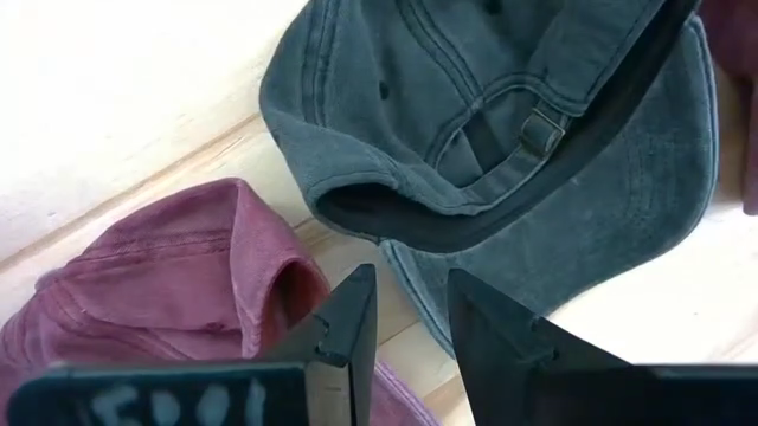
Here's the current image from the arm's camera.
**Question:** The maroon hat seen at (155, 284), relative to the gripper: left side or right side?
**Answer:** left

